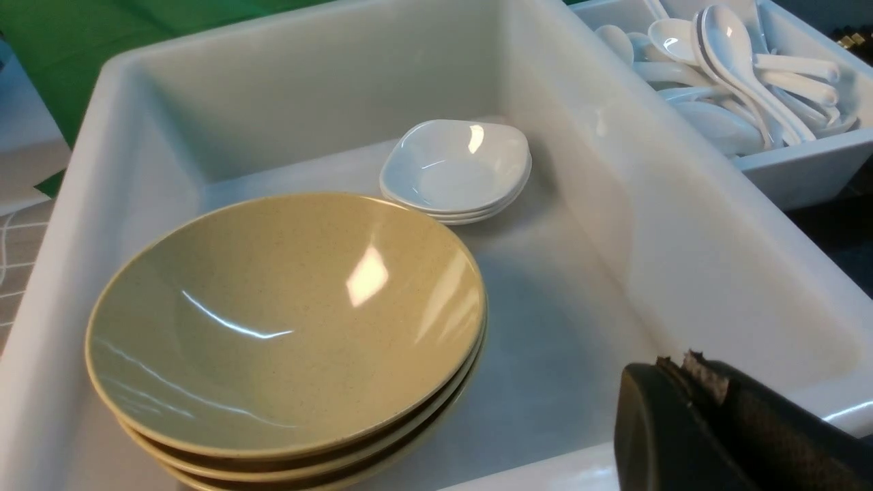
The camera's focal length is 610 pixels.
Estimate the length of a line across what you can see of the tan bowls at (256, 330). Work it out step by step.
Actual size ≈ 21.3 cm
Edge pixels: (86, 349), (484, 305)
Size in the image = √((484 - 86)² + (349 - 305)²) = 400 px
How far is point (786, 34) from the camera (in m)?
0.57
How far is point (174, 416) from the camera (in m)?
0.34
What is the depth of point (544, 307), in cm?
47.5
